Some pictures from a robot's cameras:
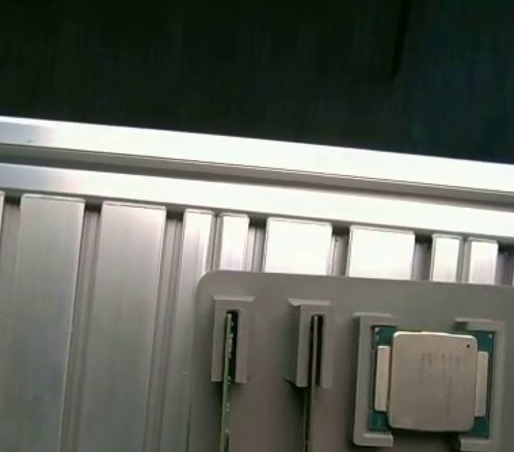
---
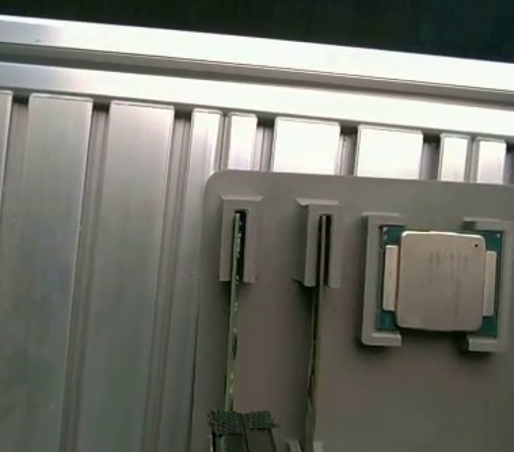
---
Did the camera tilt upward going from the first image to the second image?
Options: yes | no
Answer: no
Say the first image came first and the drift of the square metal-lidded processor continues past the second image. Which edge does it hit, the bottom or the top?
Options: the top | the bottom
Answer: the top
